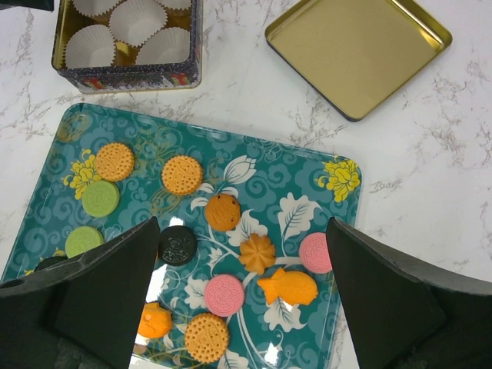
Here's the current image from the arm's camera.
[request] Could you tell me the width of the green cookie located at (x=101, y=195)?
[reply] 0.046 metres.
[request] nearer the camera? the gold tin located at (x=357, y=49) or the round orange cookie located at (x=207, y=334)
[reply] The round orange cookie.
